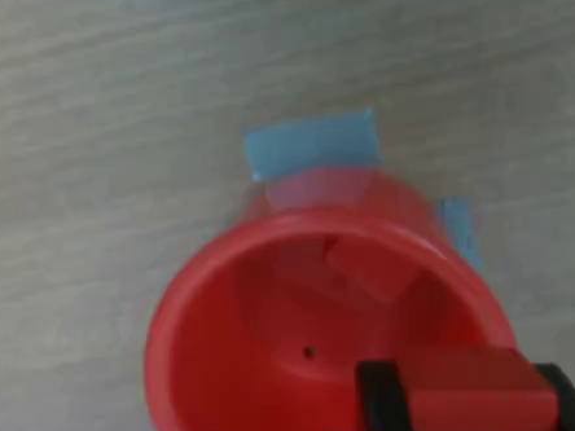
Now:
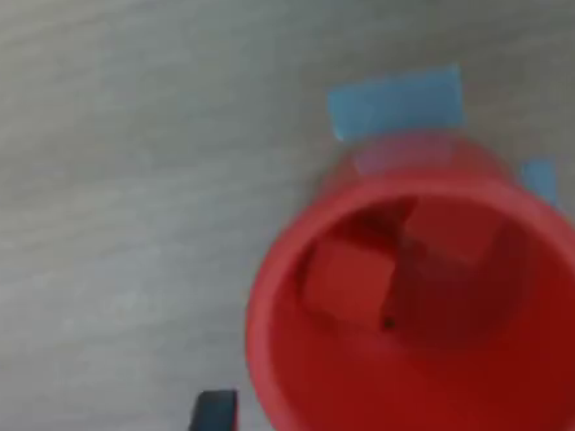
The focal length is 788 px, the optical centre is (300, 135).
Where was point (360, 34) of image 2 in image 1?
[275, 78]
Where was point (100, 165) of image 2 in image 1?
[19, 204]
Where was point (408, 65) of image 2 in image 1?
[322, 109]
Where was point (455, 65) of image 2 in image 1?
[367, 109]
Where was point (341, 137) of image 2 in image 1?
[258, 178]
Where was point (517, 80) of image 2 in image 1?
[427, 125]
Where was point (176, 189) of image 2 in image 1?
[96, 229]
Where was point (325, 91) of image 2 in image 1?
[242, 133]
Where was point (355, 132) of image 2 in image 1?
[272, 173]
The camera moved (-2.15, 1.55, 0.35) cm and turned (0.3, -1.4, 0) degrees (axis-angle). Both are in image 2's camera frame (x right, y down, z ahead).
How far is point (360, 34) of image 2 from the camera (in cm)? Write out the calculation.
In image 1: (275, 78)
Lens distortion: small
Without the rotation = (275, 78) rotated by (-0.3, 1.4, 0) degrees = (294, 82)
Parallax in x = 294 - 360 = -66 px
Pixels from centre = 294 - 300 = -6 px
Depth = (focal length × move right - pixels from centre × move ahead) / parallax = (788 × (-2.15) - (-6) × 0.35) / (-66) = (-1694.2 - (-2.1)) / (-66) = -1692.1 / (-66) = 25.6 cm
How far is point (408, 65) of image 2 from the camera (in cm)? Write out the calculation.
In image 1: (322, 109)
Lens distortion: small
Without the rotation = (322, 109) rotated by (-0.3, 1.4, 0) degrees = (341, 113)
Parallax in x = 341 - 408 = -67 px
Pixels from centre = 341 - 300 = 41 px
Depth = (focal length × move right - pixels from centre × move ahead) / parallax = (788 × (-2.15) - 41 × 0.35) / (-67) = (-1694.2 - 14.35) / (-67) = -1708.55 / (-67) = 25.5 cm
